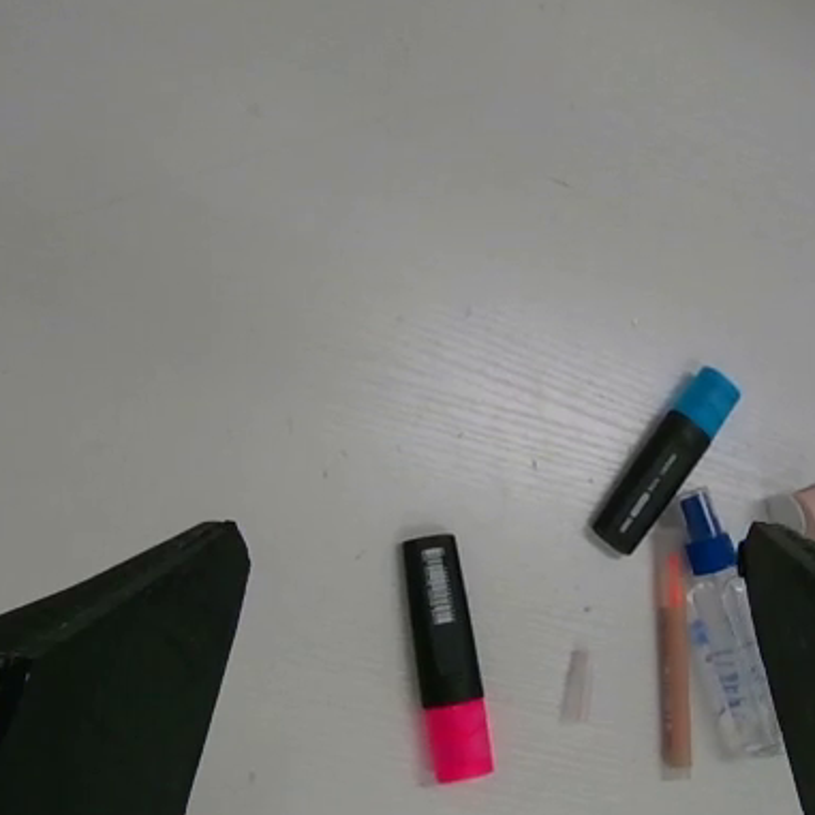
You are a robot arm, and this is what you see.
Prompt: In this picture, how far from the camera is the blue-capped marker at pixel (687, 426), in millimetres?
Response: The camera is 414 millimetres from the blue-capped marker at pixel (687, 426).

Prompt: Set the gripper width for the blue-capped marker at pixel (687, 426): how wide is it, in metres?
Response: Maybe 0.026 metres.

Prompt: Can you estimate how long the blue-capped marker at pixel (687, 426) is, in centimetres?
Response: Looks like 10.7 centimetres.

